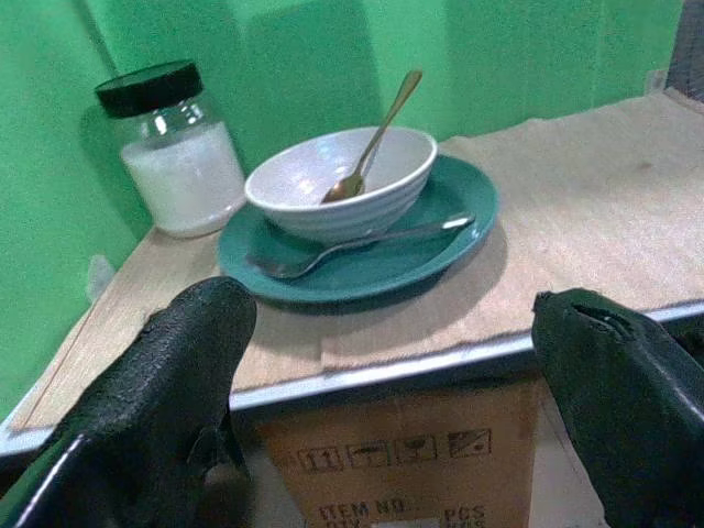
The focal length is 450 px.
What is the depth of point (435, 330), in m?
0.259
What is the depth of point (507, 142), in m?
0.483
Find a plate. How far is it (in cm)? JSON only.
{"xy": [380, 268], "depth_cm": 31.8}
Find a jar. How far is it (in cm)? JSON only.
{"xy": [177, 153], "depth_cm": 40.2}
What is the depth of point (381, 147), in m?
0.402
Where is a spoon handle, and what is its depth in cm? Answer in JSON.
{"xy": [409, 81], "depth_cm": 42.1}
